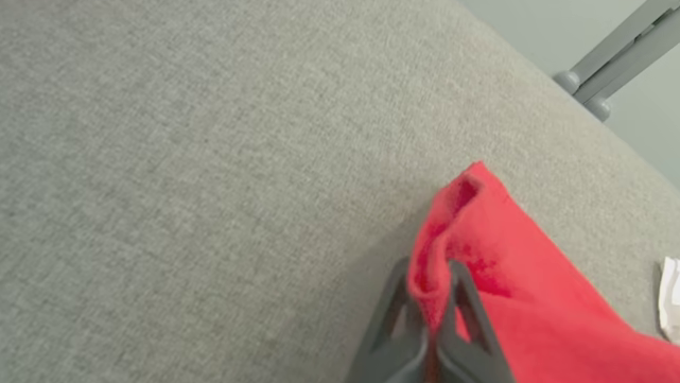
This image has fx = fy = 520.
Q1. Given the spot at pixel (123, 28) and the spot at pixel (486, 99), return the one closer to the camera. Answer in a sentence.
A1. Of the spot at pixel (123, 28) and the spot at pixel (486, 99), the one in front from the camera's view is the spot at pixel (123, 28).

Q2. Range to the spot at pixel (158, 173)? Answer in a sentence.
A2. In camera coordinates, the spot at pixel (158, 173) has a depth of 17.3 cm.

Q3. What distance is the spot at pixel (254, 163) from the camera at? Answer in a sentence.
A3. Relative to the camera, the spot at pixel (254, 163) sits at a depth of 19.1 cm.

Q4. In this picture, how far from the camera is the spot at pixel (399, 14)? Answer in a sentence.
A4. Seen from the camera, the spot at pixel (399, 14) lies at a depth of 29.9 cm.

